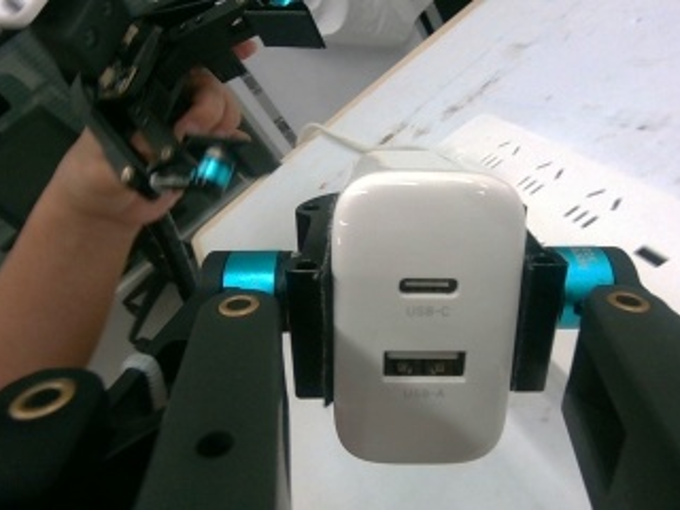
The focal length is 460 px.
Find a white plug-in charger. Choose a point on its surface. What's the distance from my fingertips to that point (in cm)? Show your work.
Where the fingertips would meet: at (405, 281), depth ≈ 11.2 cm
White plug-in charger: at (428, 239), depth ≈ 8.0 cm
Ahead = object depth - fingertip depth = 8.0 - 11.2 = -3.2 cm
Right of the fingertips ≈ 0.1 cm
Down from the fingertips ≈ -0.9 cm
Total distance = √(ahead² + right² + down²) = √((-3.2)² + 0.1² + (-0.9)²) = 3.3 cm
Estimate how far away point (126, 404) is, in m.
0.07
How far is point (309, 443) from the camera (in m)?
0.25
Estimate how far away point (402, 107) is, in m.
0.50
